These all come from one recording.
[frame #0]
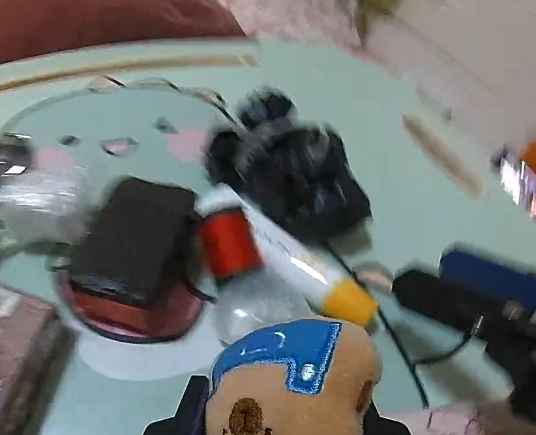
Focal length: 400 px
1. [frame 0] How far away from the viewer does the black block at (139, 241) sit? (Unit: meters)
About 0.137 m
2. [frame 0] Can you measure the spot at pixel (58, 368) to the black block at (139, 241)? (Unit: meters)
About 0.055 m
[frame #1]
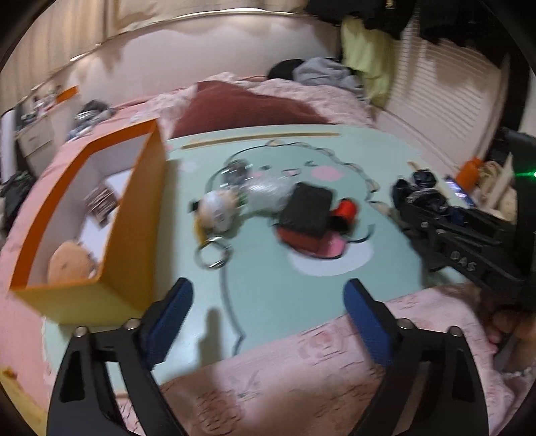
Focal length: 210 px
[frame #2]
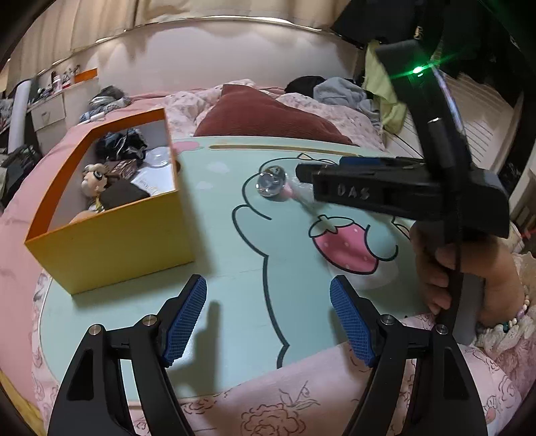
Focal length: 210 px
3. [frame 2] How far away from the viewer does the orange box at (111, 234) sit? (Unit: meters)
About 0.096 m
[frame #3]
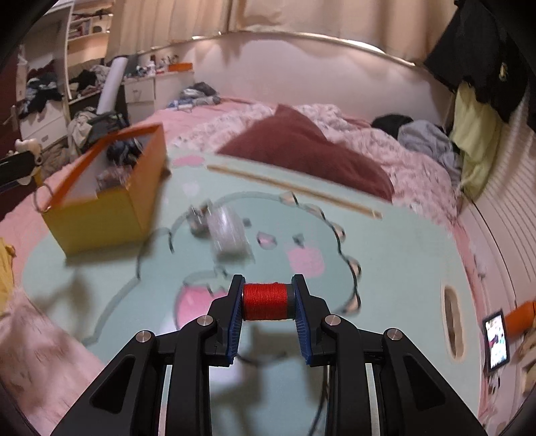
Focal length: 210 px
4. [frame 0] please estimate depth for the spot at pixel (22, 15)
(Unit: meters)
About 0.285 m
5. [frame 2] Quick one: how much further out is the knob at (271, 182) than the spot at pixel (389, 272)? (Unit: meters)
About 0.044 m
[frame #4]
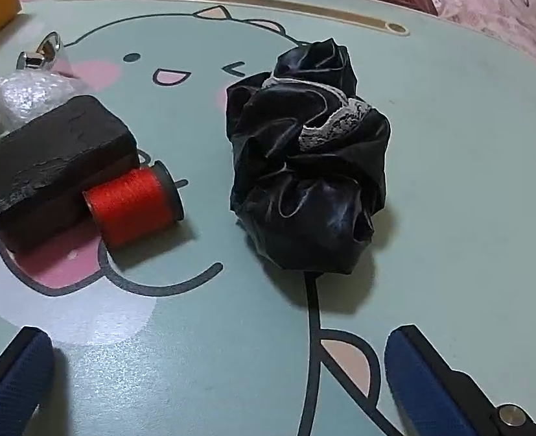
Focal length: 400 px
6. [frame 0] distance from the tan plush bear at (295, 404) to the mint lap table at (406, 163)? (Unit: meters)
About 0.220 m
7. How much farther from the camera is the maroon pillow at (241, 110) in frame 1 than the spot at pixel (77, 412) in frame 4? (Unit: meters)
0.245 m
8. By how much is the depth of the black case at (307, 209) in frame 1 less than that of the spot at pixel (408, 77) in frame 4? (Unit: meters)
0.053 m
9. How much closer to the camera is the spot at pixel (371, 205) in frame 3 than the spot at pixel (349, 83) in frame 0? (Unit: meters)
0.068 m
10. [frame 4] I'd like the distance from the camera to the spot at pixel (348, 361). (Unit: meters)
About 0.113 m
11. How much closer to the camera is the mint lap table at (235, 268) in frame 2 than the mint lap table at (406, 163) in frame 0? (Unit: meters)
0.118 m
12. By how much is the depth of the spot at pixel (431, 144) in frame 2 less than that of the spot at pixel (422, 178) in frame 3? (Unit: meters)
0.523 m
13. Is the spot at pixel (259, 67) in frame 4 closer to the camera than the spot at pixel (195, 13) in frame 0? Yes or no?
Yes
